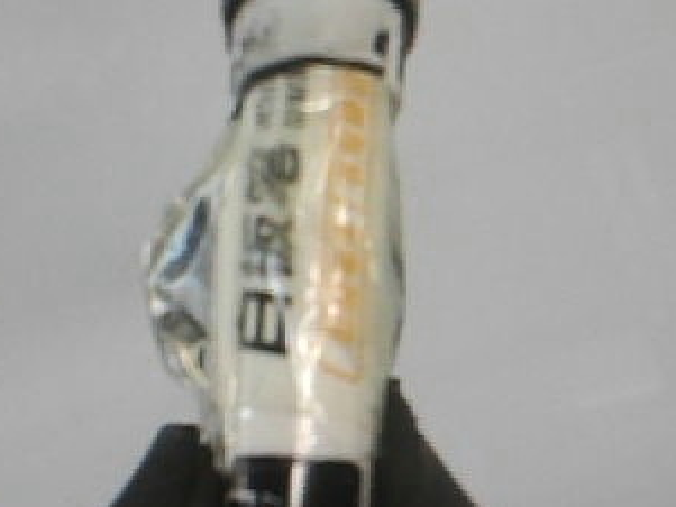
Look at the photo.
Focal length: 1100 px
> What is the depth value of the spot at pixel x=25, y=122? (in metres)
~0.344m
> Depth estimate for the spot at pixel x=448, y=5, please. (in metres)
~0.343m
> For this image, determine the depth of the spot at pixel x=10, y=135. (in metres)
~0.346m
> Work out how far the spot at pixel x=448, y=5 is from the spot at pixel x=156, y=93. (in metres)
~0.095m
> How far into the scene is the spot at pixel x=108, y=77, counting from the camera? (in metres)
~0.341m
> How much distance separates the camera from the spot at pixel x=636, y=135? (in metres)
~0.364m
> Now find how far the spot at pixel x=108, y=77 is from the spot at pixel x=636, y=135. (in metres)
~0.171m
